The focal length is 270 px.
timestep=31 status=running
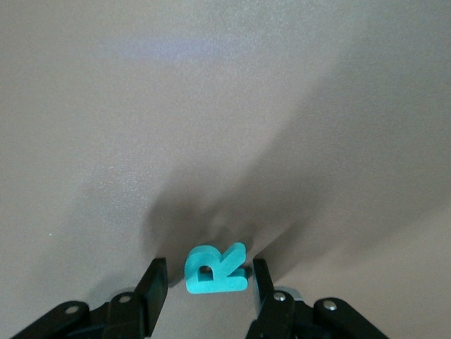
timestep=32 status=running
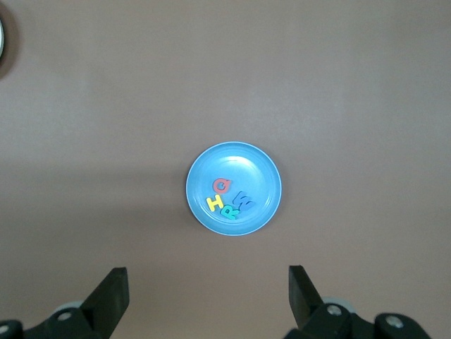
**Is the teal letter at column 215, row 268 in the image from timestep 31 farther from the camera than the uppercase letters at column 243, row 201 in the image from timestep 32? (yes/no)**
No.

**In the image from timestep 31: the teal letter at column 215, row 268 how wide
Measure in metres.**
0.031m.

